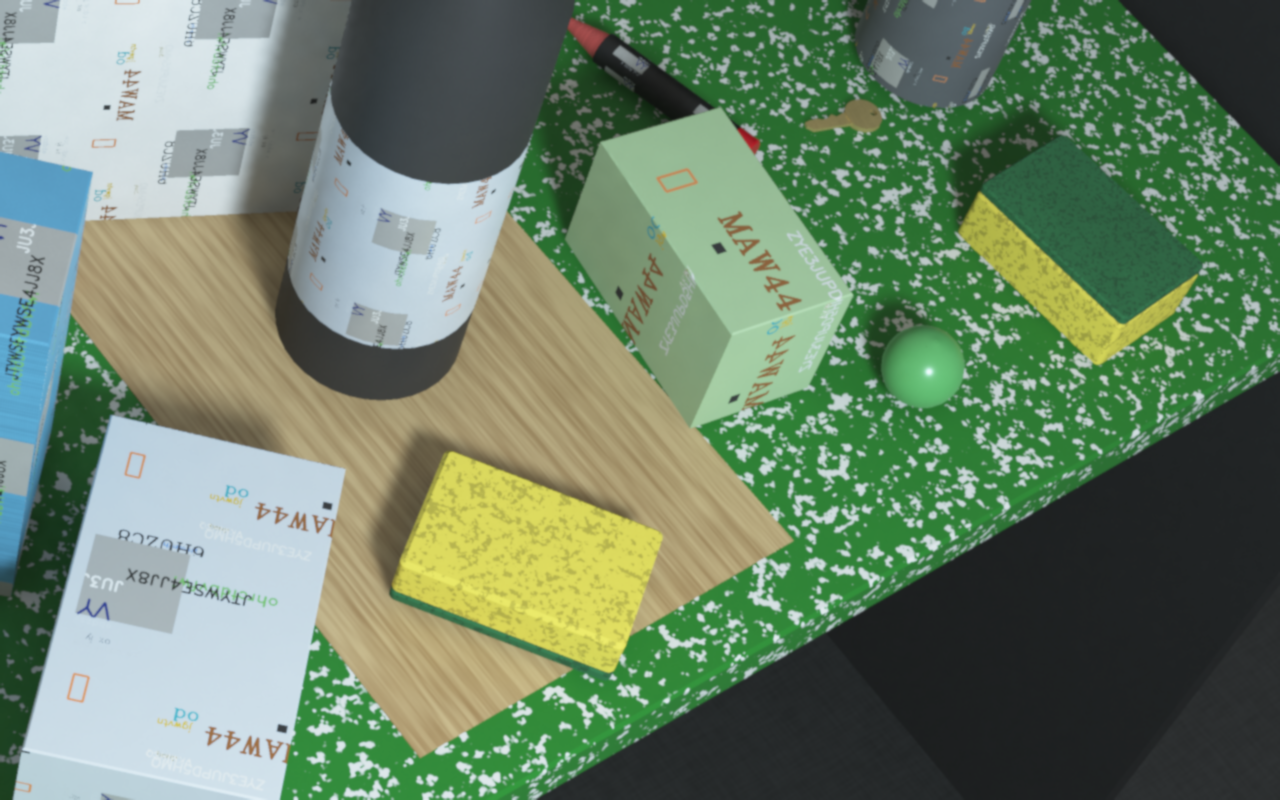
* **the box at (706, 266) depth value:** 1.36 m
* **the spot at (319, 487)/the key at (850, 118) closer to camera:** the spot at (319, 487)
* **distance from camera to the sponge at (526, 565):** 1.30 m
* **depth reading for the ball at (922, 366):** 1.41 m
